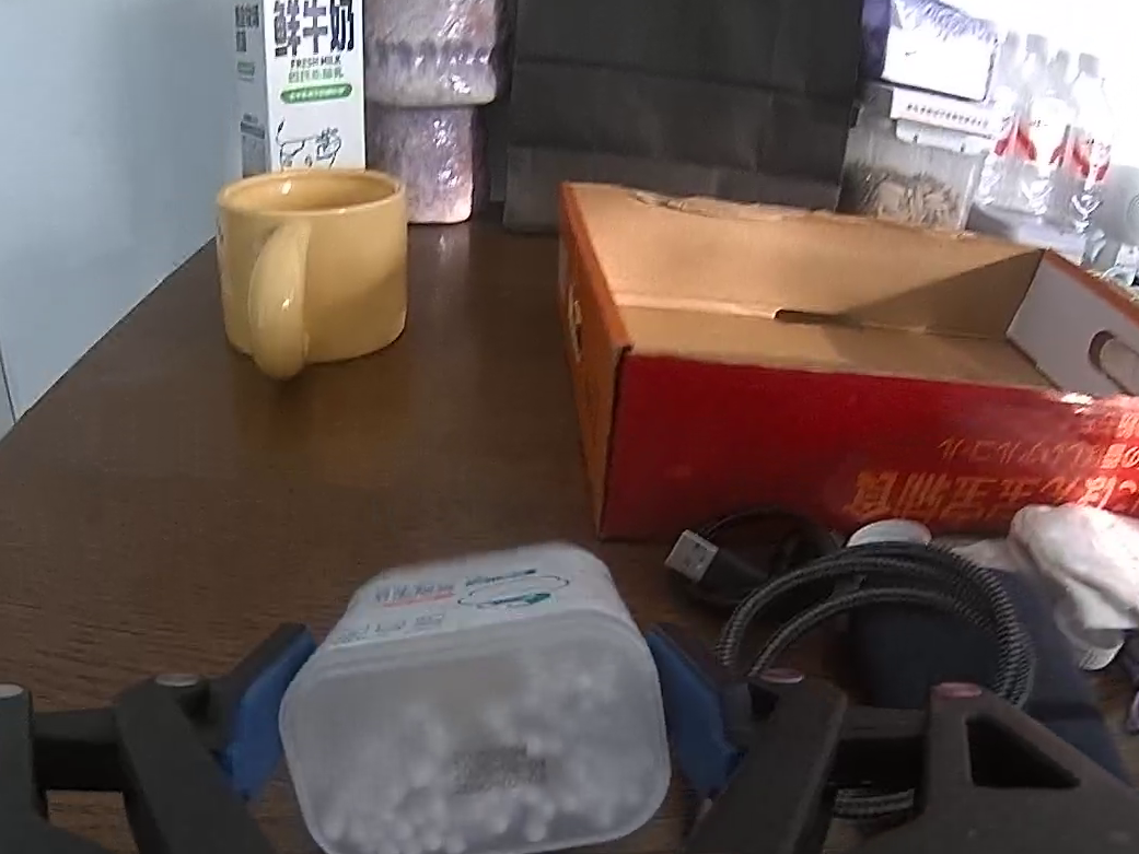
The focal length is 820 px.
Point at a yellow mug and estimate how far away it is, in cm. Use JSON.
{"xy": [314, 245], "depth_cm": 35.2}
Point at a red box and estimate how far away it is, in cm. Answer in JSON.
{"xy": [830, 369], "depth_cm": 23.6}
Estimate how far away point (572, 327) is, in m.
0.362
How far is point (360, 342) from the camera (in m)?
0.392
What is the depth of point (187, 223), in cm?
72.0
